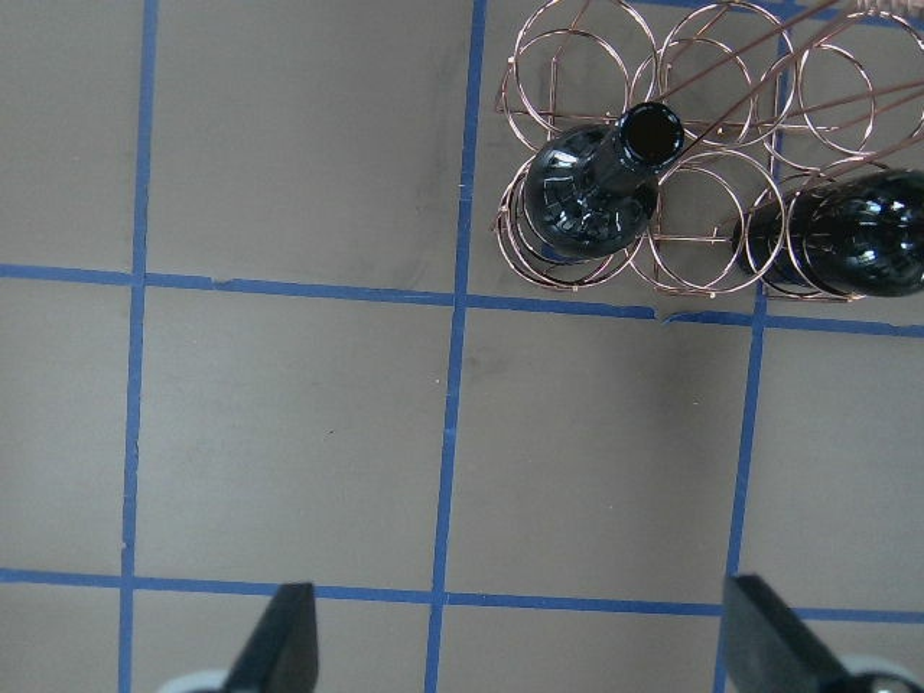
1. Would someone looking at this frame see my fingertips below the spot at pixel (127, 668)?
No.
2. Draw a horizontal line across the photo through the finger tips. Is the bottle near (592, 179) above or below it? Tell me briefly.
The bottle near (592, 179) appears above the finger tips in the photo.
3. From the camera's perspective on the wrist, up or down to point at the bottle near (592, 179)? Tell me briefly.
Up, as the camera sees it.
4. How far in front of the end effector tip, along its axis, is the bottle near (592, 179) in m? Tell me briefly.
Approx. 0.173 m.
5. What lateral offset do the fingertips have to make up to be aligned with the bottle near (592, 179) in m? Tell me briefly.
Estimate: 0.049 m right.
